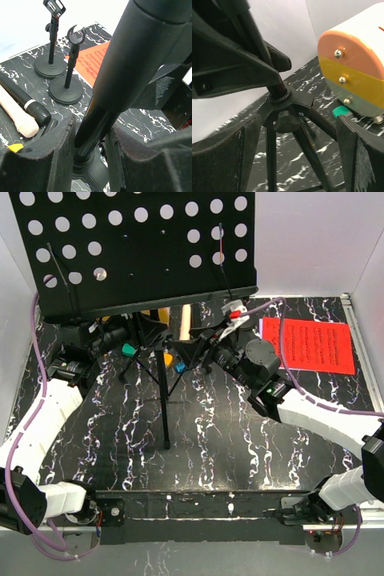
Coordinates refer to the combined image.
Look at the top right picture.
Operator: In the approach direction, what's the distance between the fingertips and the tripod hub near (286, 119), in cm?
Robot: approx. 1.0 cm
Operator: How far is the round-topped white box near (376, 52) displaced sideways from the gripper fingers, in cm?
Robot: right by 14.1 cm
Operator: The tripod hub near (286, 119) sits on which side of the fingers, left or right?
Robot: left
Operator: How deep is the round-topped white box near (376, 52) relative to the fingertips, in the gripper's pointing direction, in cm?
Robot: approx. 18.7 cm
